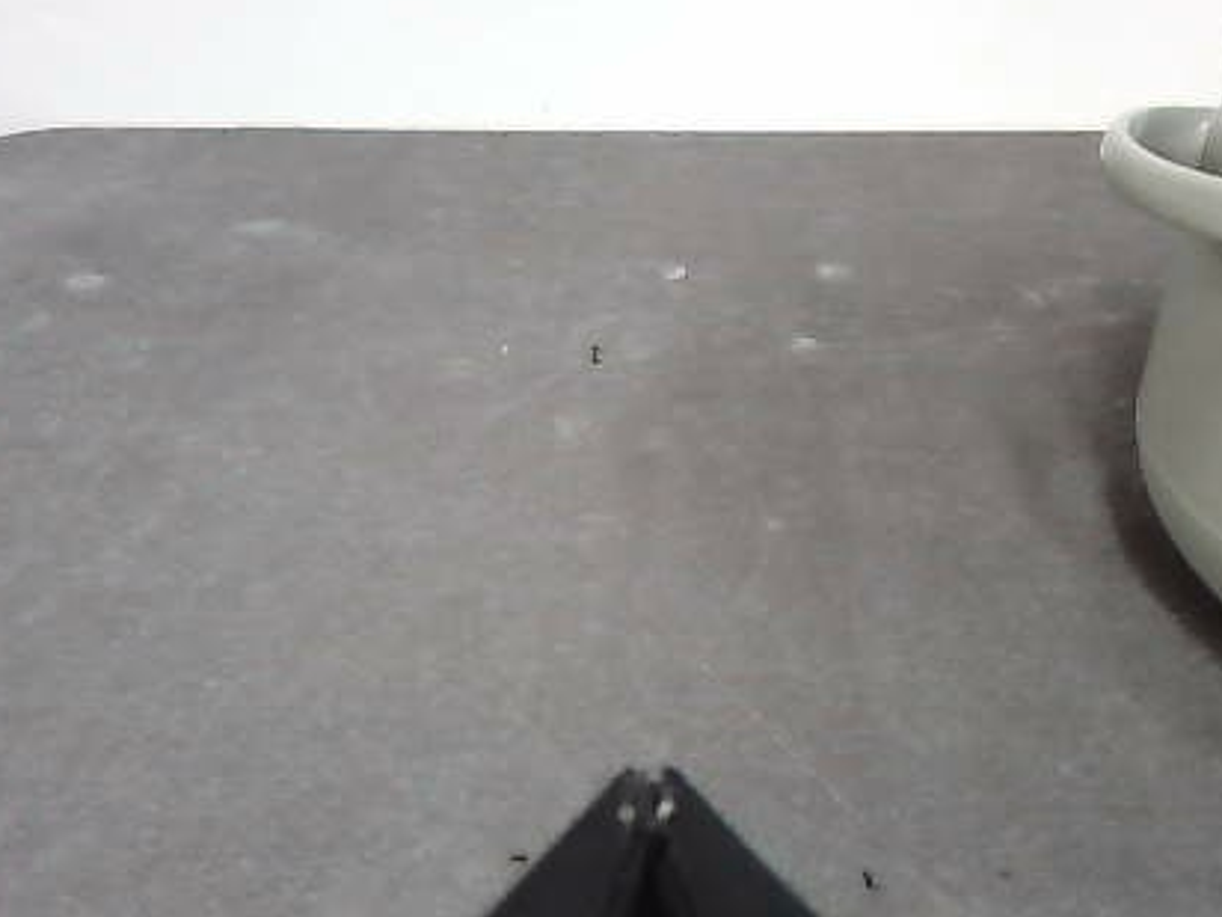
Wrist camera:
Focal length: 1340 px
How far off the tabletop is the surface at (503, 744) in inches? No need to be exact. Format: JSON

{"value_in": 0}

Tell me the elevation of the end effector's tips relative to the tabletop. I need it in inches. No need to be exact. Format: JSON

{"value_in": 5}

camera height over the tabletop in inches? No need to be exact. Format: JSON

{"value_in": 8}

